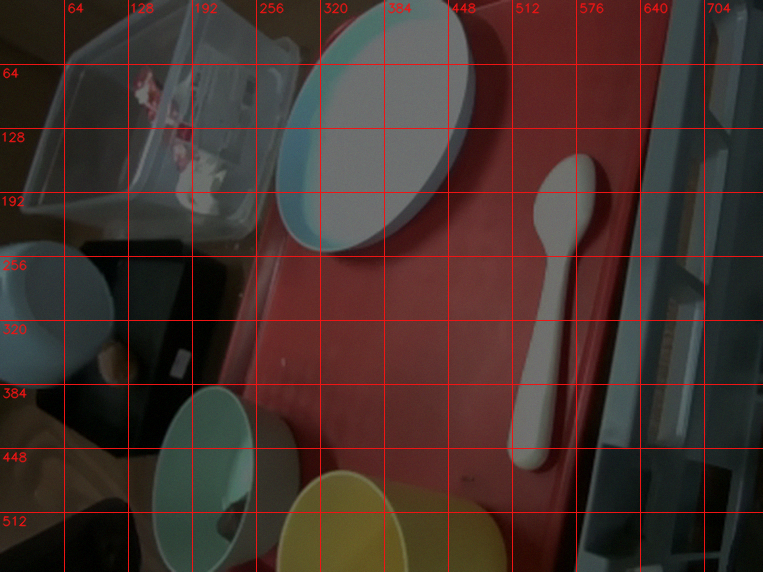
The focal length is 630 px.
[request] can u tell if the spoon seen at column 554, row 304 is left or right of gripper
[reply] Going by the photo, right.
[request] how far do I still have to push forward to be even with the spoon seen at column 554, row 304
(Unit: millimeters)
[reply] 201 millimeters.
